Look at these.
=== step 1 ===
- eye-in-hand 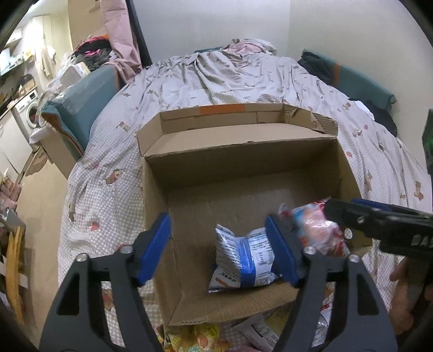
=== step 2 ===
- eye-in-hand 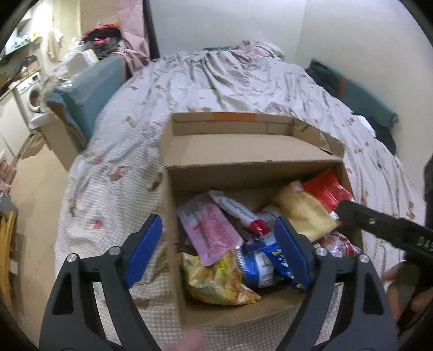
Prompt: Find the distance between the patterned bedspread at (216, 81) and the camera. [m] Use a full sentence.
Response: The patterned bedspread at (216, 81) is at a depth of 0.724 meters.

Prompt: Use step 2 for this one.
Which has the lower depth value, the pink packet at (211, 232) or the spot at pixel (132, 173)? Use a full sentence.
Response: For the pink packet at (211, 232) versus the spot at pixel (132, 173), closer to the camera is the pink packet at (211, 232).

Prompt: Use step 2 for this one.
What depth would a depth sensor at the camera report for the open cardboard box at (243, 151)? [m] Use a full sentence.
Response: From the lens, the open cardboard box at (243, 151) is about 0.226 meters away.

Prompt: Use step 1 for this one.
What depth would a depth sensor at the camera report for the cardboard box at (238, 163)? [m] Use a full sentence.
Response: The distance from the camera to the cardboard box at (238, 163) is 0.222 meters.

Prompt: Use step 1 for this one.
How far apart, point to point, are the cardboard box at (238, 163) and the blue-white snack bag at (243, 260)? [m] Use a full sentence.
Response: The estimated distance from the blue-white snack bag at (243, 260) to the cardboard box at (238, 163) is 0.125 meters.

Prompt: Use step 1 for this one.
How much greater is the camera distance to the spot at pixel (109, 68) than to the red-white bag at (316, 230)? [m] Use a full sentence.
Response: The camera's distance to the spot at pixel (109, 68) is greater than its distance to the red-white bag at (316, 230) by 0.306 meters.

